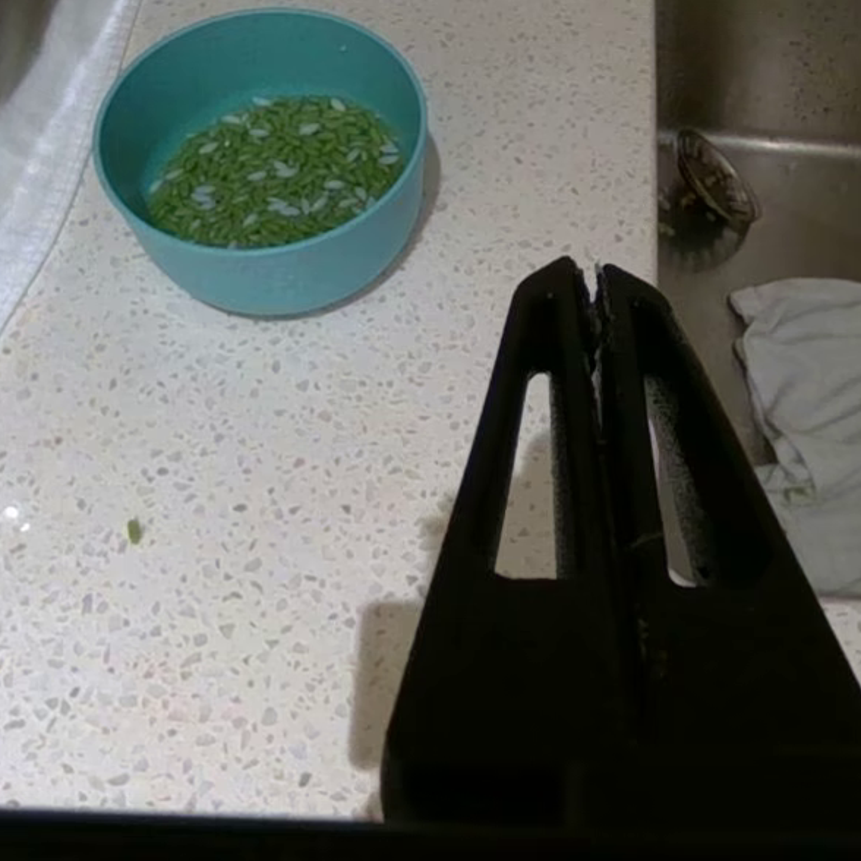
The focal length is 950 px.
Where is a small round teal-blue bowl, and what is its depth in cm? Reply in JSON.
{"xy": [239, 57], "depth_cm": 35.7}
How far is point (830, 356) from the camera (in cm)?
57.9
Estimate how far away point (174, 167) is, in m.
0.356
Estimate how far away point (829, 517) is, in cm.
53.9
